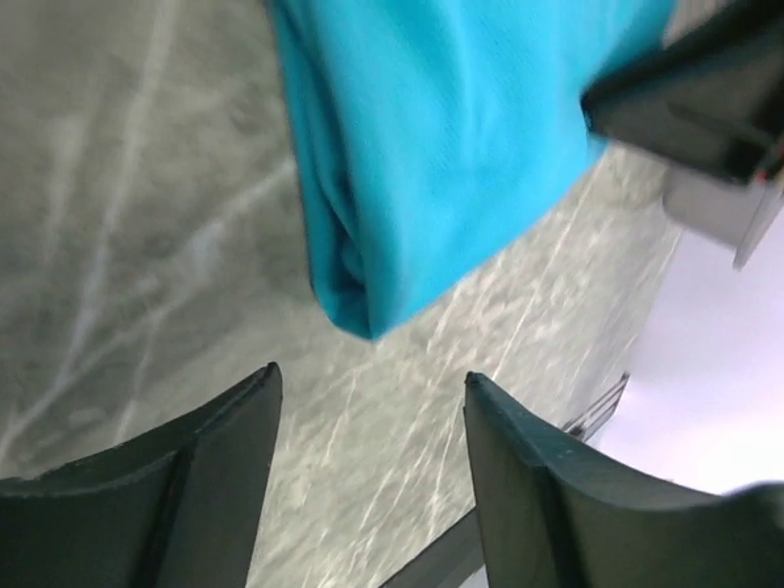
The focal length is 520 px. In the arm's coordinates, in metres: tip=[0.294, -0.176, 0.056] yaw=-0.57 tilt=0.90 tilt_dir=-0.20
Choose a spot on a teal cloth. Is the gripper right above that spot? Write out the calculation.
Teal cloth: at (436, 117)
Going straight down, the gripper lands at: (266, 318)
Offset right in the picture: about 0.050 m
Offset up in the picture: about 0.062 m
Picture right, in the arm's axes = (cos(yaw), sin(yaw)) = (cos(-0.57), sin(-0.57)) = (0.842, -0.540)
Picture up, in the arm's axes = (-sin(yaw), cos(yaw)) = (0.540, 0.842)
Move = offset right * picture right + offset up * picture up = 0.050 * (0.842, -0.540) + 0.062 * (0.540, 0.842) = (0.076, 0.025) m
Target = tip + move = (0.294, -0.176) + (0.076, 0.025) = (0.370, -0.151) m
Length of the move = sqrt(0.076^2 + 0.025^2) = 0.080 m
Lined up (within 0.02 m)? 0.080 >= 0.02, so no
